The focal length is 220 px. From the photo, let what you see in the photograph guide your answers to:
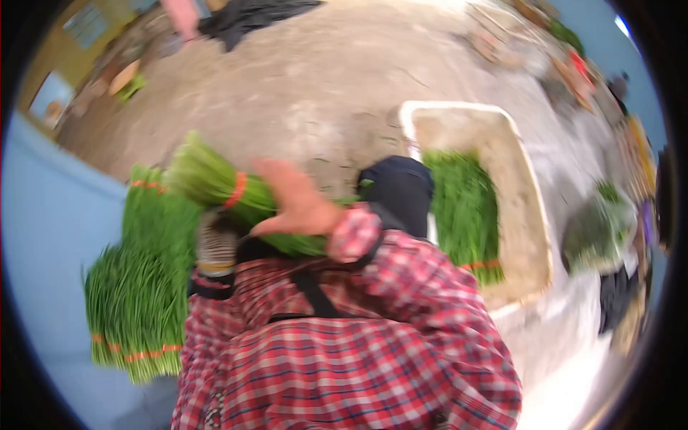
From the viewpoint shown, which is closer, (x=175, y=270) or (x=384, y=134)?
(x=175, y=270)

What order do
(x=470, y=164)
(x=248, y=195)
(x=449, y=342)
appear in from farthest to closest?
(x=470, y=164) → (x=248, y=195) → (x=449, y=342)

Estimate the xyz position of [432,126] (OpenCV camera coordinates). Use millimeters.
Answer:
(348, -283, 731)

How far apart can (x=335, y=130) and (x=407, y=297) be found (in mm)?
859

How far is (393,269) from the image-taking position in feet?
0.916

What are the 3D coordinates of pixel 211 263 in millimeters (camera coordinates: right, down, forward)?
(-204, 98, 301)

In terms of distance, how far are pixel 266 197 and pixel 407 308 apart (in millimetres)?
259

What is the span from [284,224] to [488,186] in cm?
80.1

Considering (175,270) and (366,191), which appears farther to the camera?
(175,270)

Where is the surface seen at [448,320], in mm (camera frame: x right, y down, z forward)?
(127, 135, 204)

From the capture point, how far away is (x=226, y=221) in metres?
0.340

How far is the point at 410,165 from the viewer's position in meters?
0.467

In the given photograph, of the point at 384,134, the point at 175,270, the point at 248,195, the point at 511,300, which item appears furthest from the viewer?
the point at 384,134

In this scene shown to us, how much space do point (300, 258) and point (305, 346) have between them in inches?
9.46

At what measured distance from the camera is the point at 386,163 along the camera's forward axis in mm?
475

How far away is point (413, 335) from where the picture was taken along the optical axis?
0.186 metres

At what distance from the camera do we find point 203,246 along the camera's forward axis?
296 mm

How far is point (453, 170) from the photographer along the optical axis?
763 mm

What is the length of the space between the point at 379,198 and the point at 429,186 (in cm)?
12.0

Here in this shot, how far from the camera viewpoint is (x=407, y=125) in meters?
0.579

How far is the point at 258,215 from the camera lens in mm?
327

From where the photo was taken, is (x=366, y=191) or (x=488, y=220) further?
(x=488, y=220)

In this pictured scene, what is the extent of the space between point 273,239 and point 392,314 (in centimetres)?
24.0
